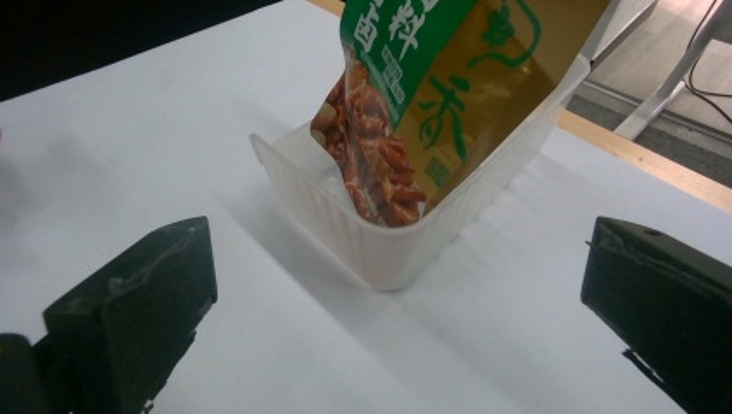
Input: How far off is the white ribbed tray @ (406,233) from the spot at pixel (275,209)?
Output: 157 mm
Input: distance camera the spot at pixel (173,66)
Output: 443 mm
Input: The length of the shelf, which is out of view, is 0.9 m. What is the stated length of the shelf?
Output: 0.9 m
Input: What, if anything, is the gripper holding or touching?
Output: The gripper does not appear to be holding or touching anything.
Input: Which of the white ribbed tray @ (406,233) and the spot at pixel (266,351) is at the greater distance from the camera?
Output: the spot at pixel (266,351)
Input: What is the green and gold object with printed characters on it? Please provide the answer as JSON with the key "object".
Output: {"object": "food package"}
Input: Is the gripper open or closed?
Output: The gripper is open.
